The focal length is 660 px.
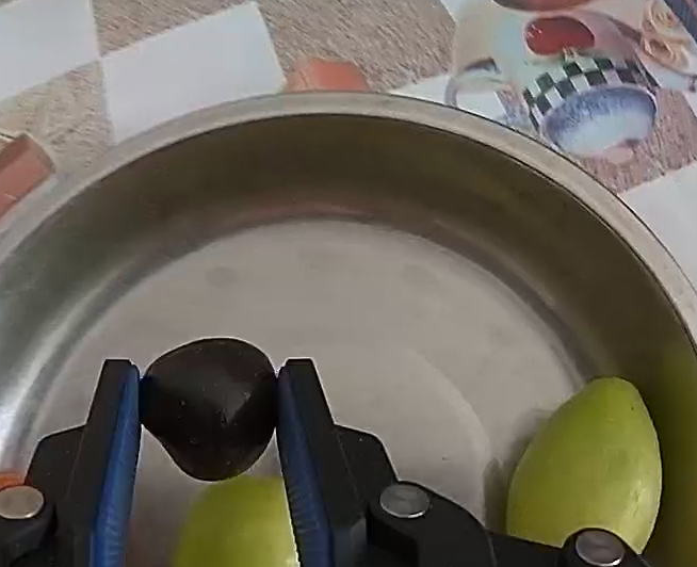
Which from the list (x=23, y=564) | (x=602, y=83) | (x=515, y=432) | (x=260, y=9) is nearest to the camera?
(x=23, y=564)

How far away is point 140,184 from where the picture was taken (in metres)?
0.18

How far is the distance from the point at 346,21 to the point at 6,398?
176mm

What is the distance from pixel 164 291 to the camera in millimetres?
197

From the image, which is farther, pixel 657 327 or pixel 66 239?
pixel 66 239

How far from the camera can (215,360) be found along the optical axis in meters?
0.12

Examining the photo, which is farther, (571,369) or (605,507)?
(571,369)

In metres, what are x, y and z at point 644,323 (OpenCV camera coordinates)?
(0.078, 0.012, 0.159)

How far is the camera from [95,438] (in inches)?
3.47

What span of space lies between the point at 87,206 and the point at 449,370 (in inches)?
4.54

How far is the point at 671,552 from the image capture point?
0.14 m

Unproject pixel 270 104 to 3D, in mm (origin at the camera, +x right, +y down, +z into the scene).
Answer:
(-22, -51, 181)

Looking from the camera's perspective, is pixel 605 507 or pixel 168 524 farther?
pixel 168 524

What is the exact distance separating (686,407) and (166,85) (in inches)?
7.86

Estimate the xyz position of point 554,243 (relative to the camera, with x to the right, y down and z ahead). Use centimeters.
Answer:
(5.7, -1.0, 17.4)

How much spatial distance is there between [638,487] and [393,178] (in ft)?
0.35

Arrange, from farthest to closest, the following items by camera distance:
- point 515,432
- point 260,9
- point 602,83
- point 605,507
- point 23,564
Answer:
point 260,9, point 602,83, point 515,432, point 605,507, point 23,564

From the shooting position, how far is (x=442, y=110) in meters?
0.17

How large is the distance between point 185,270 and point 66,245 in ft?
0.12

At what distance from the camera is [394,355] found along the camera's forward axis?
0.615 feet

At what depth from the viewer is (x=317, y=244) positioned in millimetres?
197

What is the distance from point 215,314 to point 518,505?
104mm

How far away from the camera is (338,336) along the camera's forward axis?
0.19 meters
